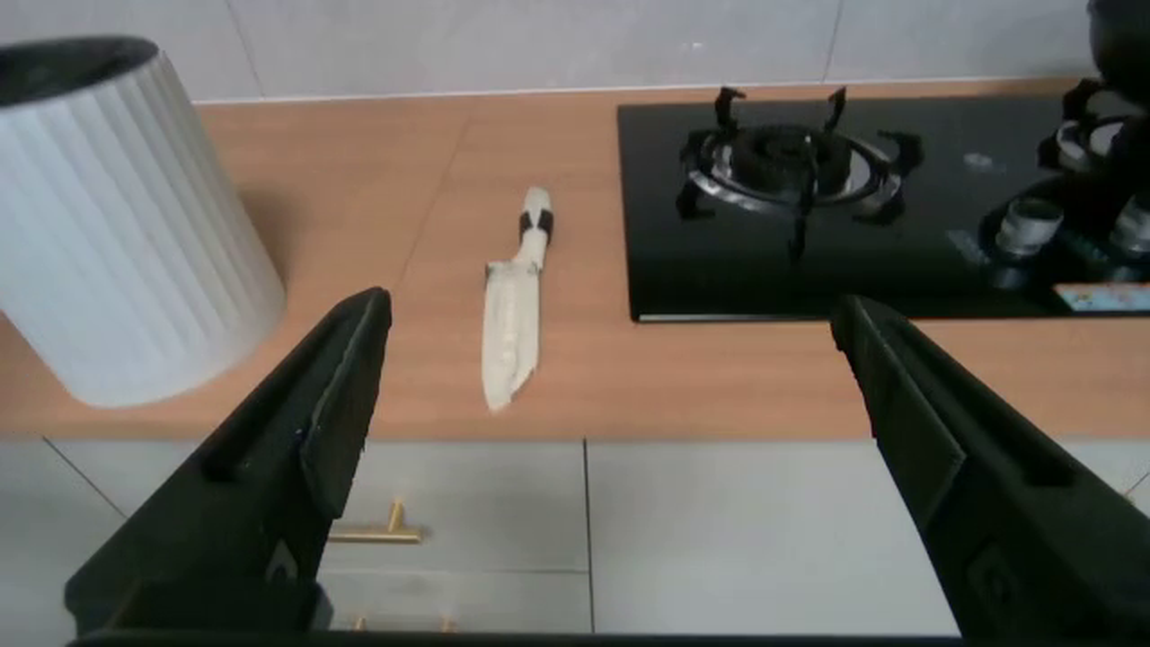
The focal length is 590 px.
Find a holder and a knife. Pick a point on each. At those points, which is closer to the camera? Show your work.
Holder: pixel (117, 214), depth ≈ 34.2 cm
Knife: pixel (516, 322), depth ≈ 41.8 cm
Depths: 34.2 < 41.8
Answer: holder
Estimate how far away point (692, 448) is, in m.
0.382
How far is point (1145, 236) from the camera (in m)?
0.468
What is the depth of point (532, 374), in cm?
39.9
